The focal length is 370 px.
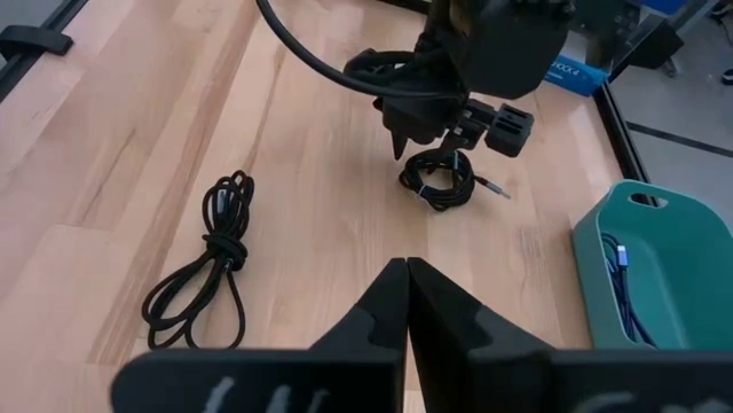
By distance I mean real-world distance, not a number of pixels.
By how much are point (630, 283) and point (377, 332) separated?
1.522ft

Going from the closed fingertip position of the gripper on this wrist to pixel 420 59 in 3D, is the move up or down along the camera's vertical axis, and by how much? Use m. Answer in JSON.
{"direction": "up", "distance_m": 0.137}

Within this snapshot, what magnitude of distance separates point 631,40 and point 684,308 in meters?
0.359

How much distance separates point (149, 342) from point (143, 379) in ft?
0.927

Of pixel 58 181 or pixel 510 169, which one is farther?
pixel 510 169

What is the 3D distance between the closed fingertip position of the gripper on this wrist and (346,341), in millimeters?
52

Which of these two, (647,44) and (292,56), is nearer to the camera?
(292,56)

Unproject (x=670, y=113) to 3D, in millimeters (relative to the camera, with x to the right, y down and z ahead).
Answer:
(1821, -574, 2209)

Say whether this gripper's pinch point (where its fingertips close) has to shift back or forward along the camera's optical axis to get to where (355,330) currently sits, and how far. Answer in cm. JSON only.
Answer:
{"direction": "back", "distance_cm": 4.6}

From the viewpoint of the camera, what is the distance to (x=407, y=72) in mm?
301

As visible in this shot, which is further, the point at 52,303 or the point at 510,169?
the point at 510,169

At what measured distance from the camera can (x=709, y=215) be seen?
393mm

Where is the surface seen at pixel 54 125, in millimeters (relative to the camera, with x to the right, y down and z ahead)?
(-288, -76, 338)

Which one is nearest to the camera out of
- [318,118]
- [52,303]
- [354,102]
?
[52,303]

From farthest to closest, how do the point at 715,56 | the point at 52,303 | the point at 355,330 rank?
1. the point at 715,56
2. the point at 52,303
3. the point at 355,330

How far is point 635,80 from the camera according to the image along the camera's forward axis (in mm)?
2290

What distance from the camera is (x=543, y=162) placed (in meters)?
0.484

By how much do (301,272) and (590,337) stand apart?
0.964ft

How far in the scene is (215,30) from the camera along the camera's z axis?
45.4 cm

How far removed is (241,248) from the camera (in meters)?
0.299

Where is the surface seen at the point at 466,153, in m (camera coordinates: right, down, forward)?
(0.122, -0.068, 0.456)

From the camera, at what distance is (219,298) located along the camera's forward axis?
30.0 centimetres

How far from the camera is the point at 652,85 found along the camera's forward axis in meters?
2.322

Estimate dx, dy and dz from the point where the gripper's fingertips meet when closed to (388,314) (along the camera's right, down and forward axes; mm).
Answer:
(-7, 1, -40)

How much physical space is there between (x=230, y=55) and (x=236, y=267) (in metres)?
0.273

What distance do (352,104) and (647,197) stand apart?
13.67 inches

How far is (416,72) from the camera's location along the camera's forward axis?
0.297 meters
